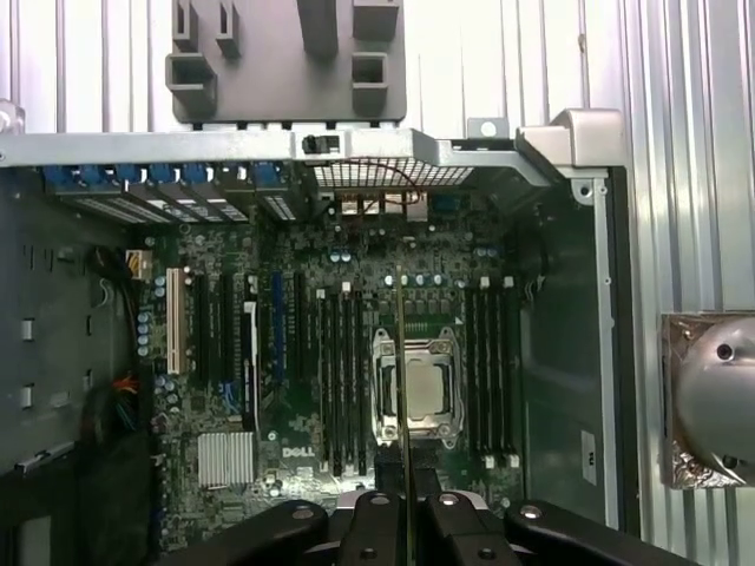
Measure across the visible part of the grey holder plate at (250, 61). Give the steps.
Real span ≈ 20.2 cm
Edges: (166, 61), (405, 61)
Apparent span = 405 - 166 = 239 px
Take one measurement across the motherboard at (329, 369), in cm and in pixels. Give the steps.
Real span ≈ 30.5 cm
Edges: (153, 386), (517, 353)
Apparent span = √((517 - 153)² + (386 - 353)²) = 365 px
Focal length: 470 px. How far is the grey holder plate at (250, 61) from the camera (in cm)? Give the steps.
Distance = focal length × real span / apparent span = 470 × 20.2 / 239 = 39.7 cm
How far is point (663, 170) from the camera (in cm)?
43.7
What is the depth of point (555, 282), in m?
0.34
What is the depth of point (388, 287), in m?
0.40
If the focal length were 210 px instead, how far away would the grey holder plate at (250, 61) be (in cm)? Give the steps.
Distance = focal length × real span / apparent span = 210 × 20.2 / 239 = 17.7 cm
